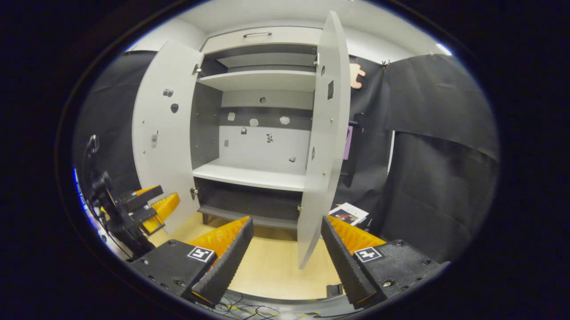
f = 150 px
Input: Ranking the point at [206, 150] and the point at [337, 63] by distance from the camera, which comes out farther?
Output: The point at [206, 150]
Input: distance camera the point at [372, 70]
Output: Approximately 29.6 inches
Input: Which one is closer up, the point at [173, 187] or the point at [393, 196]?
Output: The point at [173, 187]
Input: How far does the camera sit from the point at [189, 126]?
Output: Approximately 17.6 inches
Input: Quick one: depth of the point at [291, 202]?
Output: Approximately 29.0 inches
